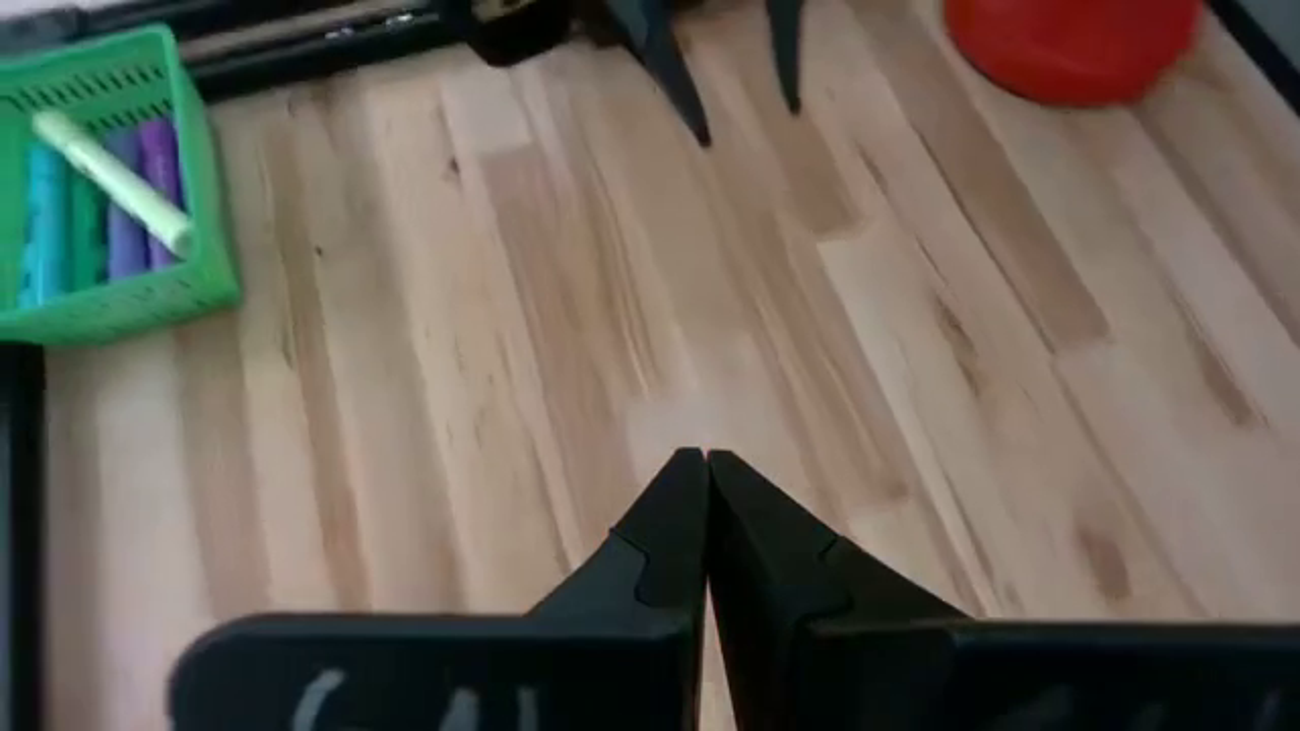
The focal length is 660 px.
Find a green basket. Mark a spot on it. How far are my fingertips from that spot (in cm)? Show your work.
Where the fingertips would meet: at (715, 486), depth ≈ 11.0 cm
Green basket: at (114, 80), depth ≈ 35.4 cm
Forward = object depth - fingertip depth = 35.4 - 11.0 = 24.4 cm
Right of the fingertips ≈ -30.3 cm
Down from the fingertips ≈ -17.7 cm
Total distance = √(forward² + right² + down²) = √(24.4² + (-30.3)² + (-17.7)²) = 42.7 cm
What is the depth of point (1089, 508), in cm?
31.7
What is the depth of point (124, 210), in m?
0.337
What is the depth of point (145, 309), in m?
0.322
